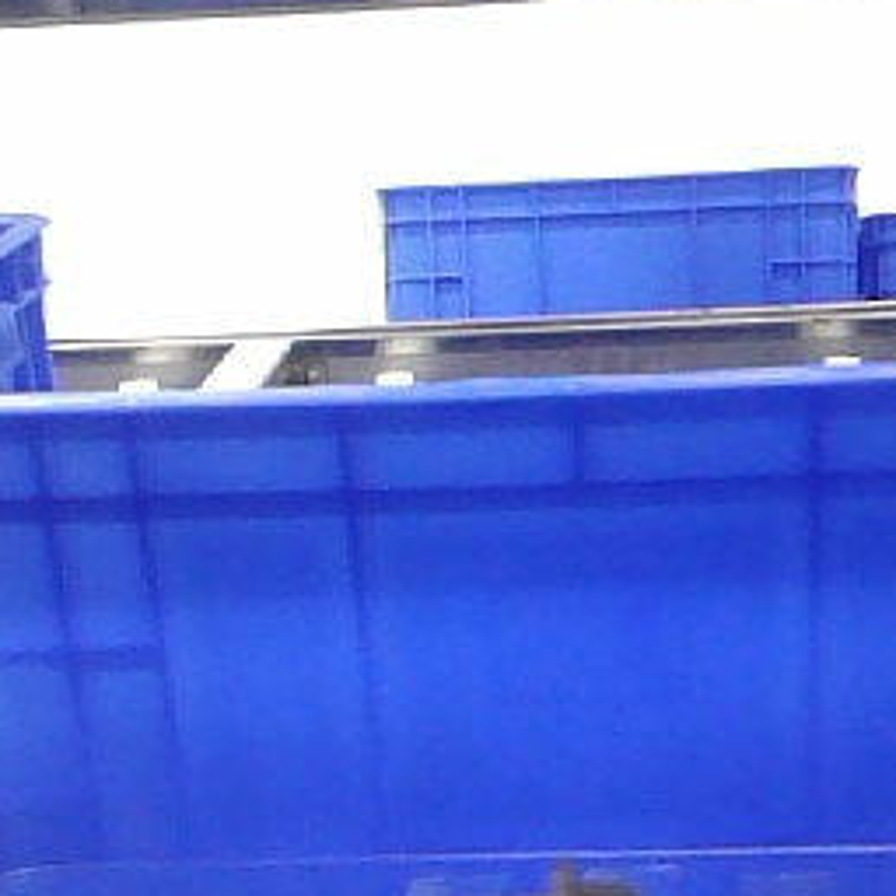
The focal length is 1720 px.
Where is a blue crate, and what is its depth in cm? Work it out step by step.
Position in the image: (719, 239)
Edges: (385, 255), (857, 233)
Size in pixels = sqrt((857 - 385)^2 + (255 - 233)^2) = 473 px
Actual size: about 42.3 cm
Depth = focal length * actual size / size in pixels = 1720 * 42.3 / 473 = 153.8 cm
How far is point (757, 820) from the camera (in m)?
0.549
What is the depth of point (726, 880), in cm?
53.9
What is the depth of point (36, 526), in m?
0.525
